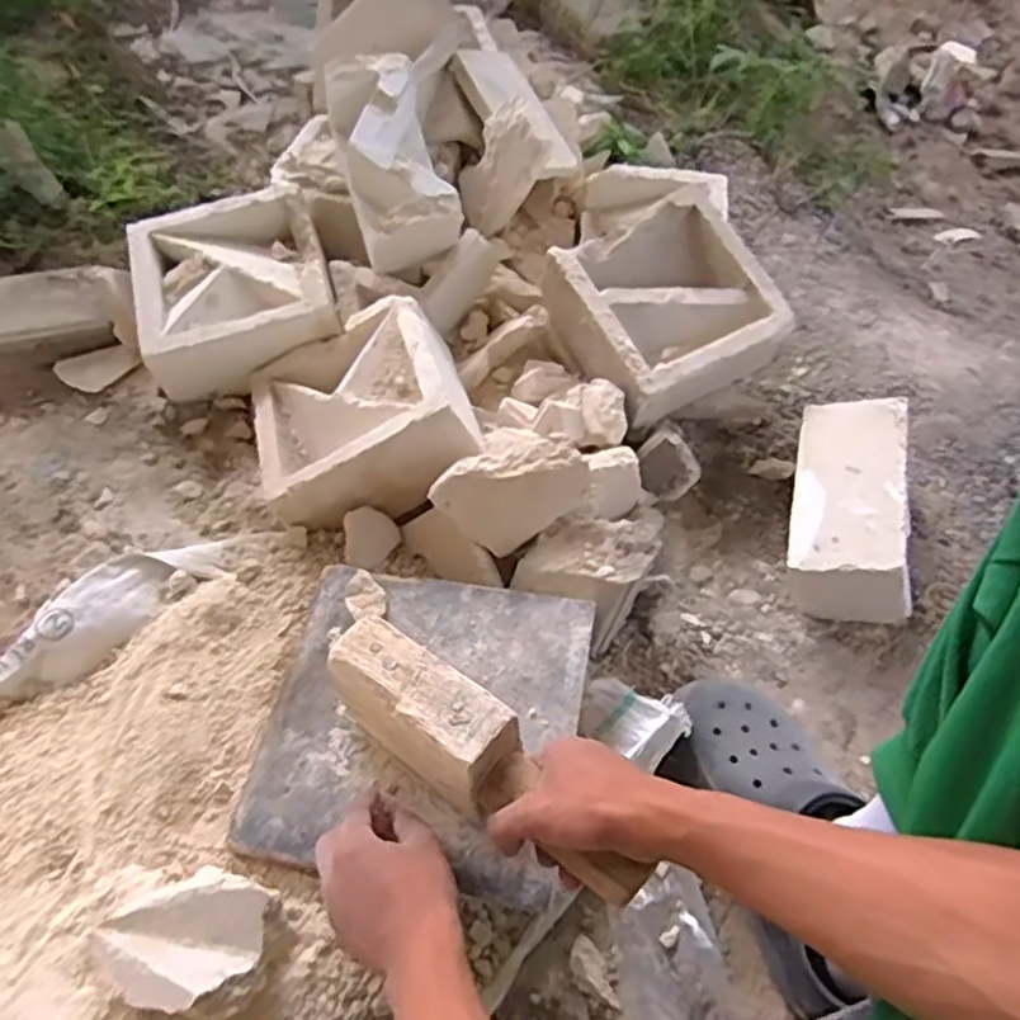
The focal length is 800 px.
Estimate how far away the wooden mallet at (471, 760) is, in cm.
52.4
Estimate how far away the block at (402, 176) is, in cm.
88.6
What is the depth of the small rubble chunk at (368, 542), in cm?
76.2
